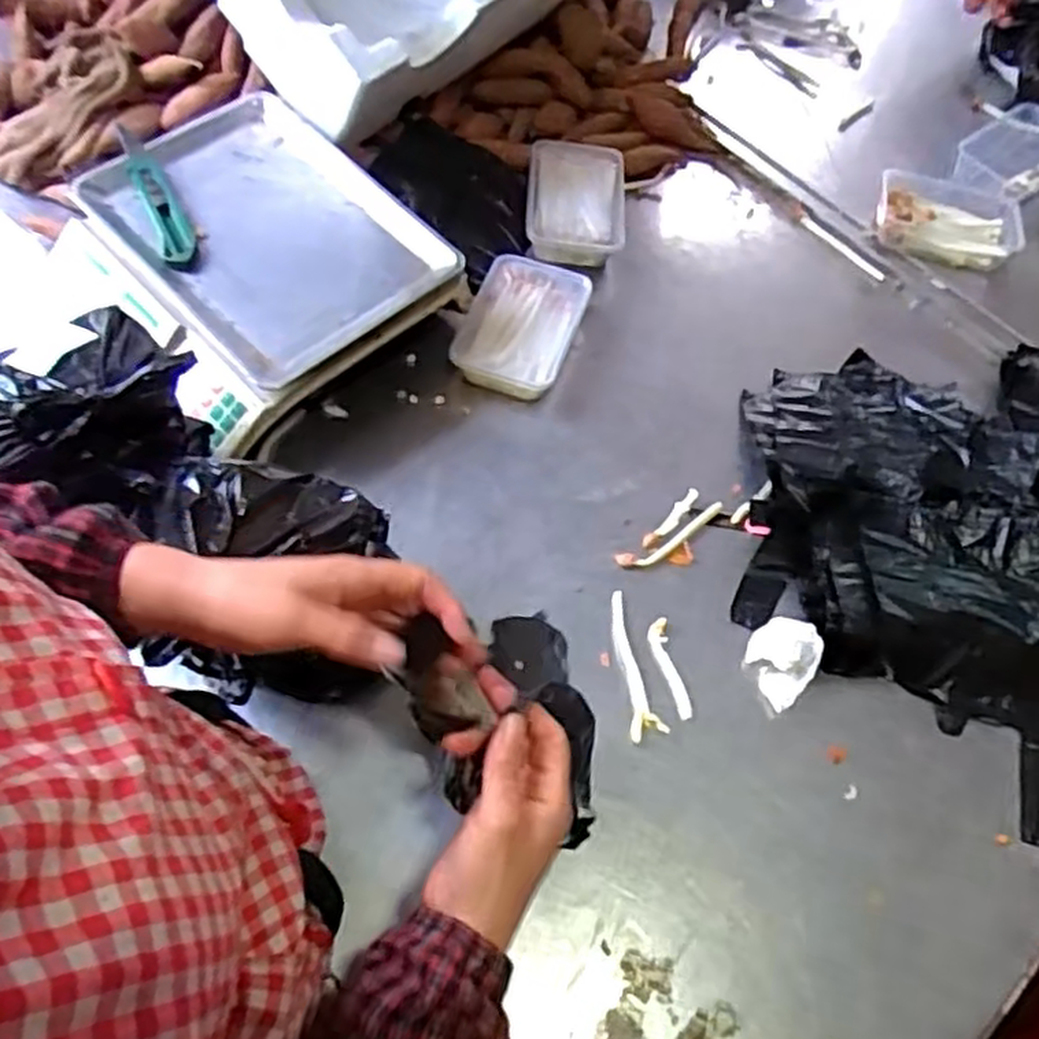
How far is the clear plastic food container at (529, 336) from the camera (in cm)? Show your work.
Edges: (545, 263), (491, 390)
Real span ~ 14.6 cm
Span in the image = sqrt((545 - 491)**2 + (390 - 263)**2) = 138 px
Focal length ~ 870 px
Depth = focal length * real span / span in the image = 870 * 14.6 / 138 = 92.0 cm
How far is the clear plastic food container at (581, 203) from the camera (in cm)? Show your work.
Edges: (574, 143), (574, 266)
Real span ~ 14.4 cm
Span in the image = 266 - 143 = 123 px
Depth = focal length * real span / span in the image = 870 * 14.4 / 123 = 101.9 cm
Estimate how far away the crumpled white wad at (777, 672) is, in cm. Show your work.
Edges: (752, 633), (794, 705)
Real span ~ 7.3 cm
Span in the image = sqrt((794 - 752)**2 + (705 - 633)**2) = 83 px
Depth = focal length * real span / span in the image = 870 * 7.3 / 83 = 76.5 cm
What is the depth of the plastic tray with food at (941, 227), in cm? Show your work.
Edges: (877, 205), (1025, 242)
Real span ~ 18.5 cm
Span in the image = sqrt((1025 - 877)**2 + (242 - 205)**2) = 153 px
Depth = focal length * real span / span in the image = 870 * 18.5 / 153 = 105.2 cm
